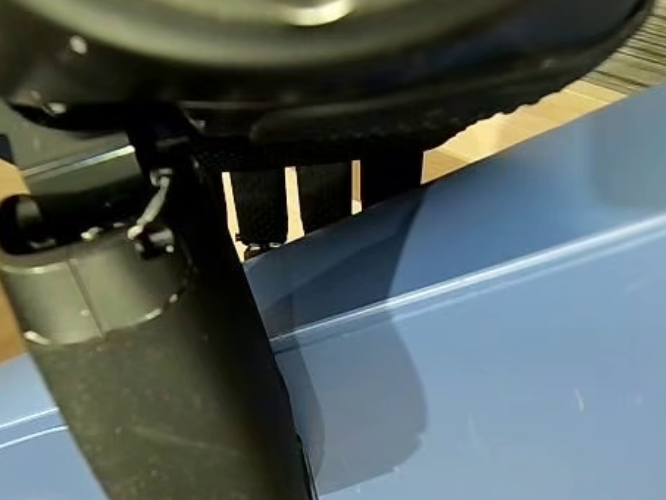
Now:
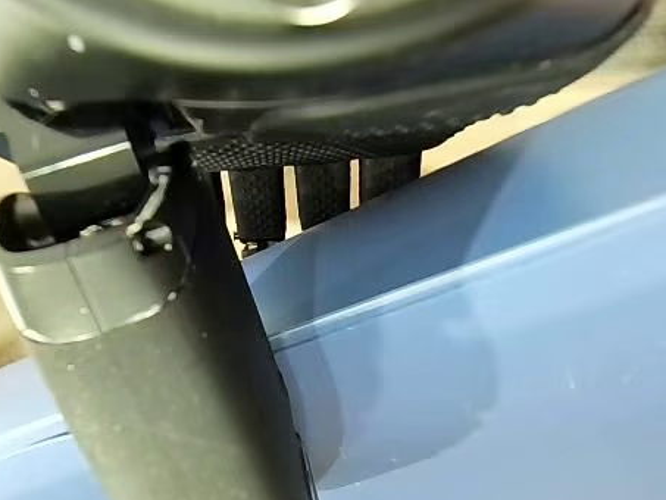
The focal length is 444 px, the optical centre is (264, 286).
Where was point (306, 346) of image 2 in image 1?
moved
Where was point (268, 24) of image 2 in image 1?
moved
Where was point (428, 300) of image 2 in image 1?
moved
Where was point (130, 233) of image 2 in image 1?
moved
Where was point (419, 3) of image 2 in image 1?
on the gripper
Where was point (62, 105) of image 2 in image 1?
on the gripper
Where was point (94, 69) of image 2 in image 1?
on the gripper
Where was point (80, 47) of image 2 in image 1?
on the gripper
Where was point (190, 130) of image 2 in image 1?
on the gripper
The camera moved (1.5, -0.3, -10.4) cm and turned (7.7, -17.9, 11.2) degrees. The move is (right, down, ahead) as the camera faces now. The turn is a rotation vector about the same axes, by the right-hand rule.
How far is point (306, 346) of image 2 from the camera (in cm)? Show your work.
Same point in image 1: it moved, so can't triangulate
Depth by eye ≈ 9.1 cm
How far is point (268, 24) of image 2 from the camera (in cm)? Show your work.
Same point in image 1: it moved, so can't triangulate
Depth by eye ≈ 4.5 cm
